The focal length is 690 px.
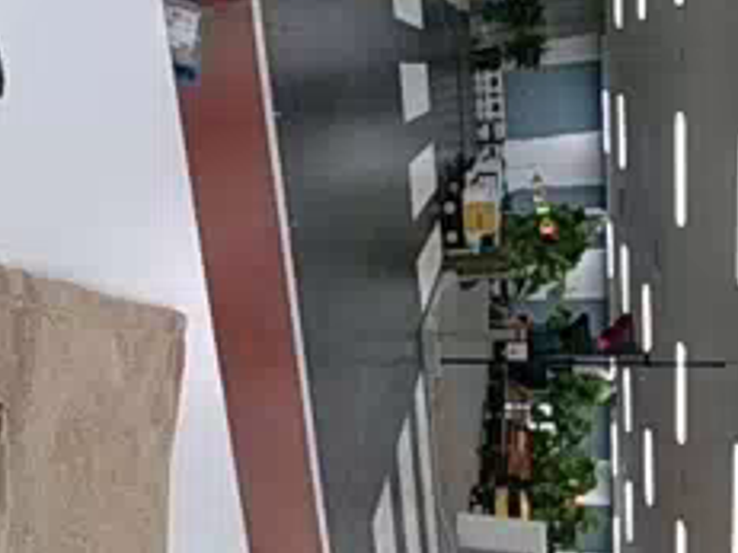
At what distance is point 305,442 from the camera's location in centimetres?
340.4

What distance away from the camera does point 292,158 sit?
334.5 cm

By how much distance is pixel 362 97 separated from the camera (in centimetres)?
487.7

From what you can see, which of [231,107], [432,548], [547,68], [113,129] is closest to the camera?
[113,129]

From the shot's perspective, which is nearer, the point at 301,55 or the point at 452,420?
the point at 301,55

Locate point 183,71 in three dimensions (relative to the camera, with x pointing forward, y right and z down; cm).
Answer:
(197.2, -54.9, -60.7)

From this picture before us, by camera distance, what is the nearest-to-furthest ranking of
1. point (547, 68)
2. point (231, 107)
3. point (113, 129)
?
1. point (113, 129)
2. point (231, 107)
3. point (547, 68)

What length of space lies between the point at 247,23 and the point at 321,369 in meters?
1.791

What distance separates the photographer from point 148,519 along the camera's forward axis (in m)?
0.415

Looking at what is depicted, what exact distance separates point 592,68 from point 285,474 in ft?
39.257

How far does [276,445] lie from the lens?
3050 mm

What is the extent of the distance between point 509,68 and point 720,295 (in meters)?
7.700

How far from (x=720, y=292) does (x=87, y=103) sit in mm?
7547

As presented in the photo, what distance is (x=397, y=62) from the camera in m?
6.364

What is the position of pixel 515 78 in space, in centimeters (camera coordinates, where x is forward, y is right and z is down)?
(1342.1, 270.0, -374.6)

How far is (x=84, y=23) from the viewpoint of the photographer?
367 millimetres

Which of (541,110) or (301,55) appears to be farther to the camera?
(541,110)

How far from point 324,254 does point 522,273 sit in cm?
566.4

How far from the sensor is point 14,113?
0.323 m

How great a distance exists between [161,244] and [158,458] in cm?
13.7

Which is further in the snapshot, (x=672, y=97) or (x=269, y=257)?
(x=672, y=97)

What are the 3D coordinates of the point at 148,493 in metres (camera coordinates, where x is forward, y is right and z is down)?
(0.415, -0.136, 0.134)

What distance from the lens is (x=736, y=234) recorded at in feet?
21.295
